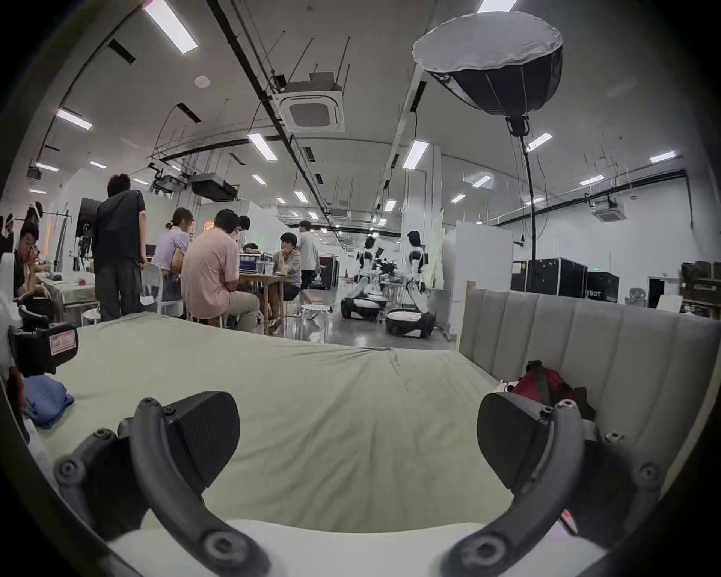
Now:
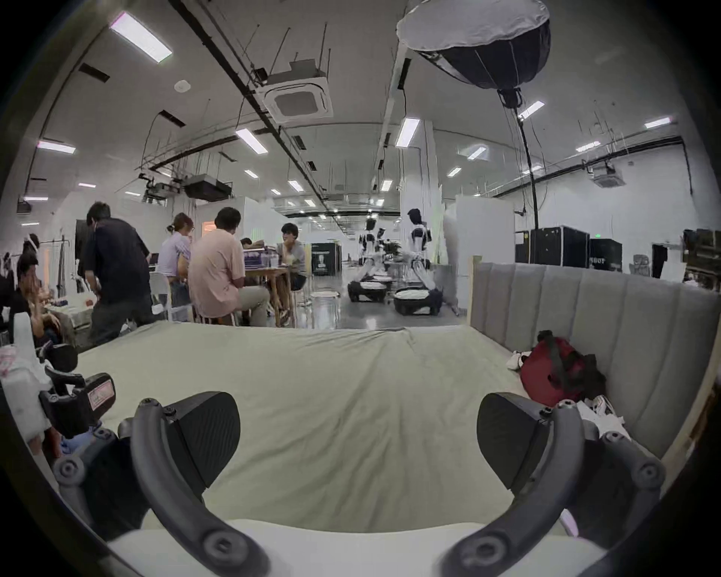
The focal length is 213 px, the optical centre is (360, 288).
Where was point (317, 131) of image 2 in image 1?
[327, 144]
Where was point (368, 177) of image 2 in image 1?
[372, 196]
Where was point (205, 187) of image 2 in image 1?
[211, 186]
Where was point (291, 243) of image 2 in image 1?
[288, 252]
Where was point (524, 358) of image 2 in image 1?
[510, 388]
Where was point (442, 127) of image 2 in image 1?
[449, 153]
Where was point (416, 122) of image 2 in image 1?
[424, 145]
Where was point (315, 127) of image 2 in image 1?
[326, 140]
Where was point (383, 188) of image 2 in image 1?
[386, 208]
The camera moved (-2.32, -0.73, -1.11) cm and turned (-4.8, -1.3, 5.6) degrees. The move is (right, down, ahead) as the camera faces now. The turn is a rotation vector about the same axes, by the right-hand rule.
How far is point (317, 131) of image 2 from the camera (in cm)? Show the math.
Match in image 1: (327, 144)
Lens distortion: too large to triangulate
Estimated depth: about 527.7 cm
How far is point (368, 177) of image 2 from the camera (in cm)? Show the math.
Match in image 1: (372, 196)
Lens distortion: too large to triangulate
Estimated depth: about 739.4 cm
